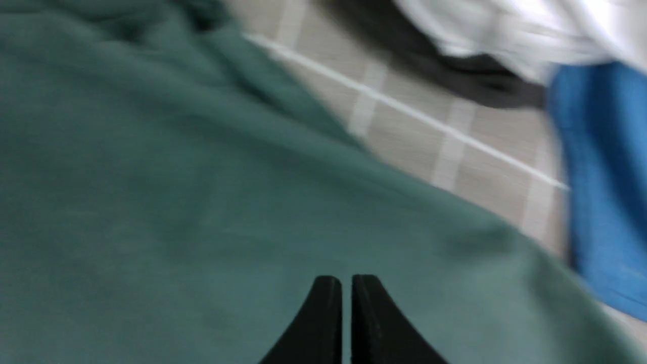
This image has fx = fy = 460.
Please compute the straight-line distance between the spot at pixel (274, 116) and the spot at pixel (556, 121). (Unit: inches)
I'd say 5.9 inches.
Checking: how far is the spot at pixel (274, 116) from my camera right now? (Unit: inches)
Roughly 7.6 inches.
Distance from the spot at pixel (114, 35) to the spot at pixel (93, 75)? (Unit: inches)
I'd say 1.1 inches.
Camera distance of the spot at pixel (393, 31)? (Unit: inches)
8.9 inches, roughly.
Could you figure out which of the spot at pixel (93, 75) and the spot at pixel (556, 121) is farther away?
The spot at pixel (556, 121), I'd say.
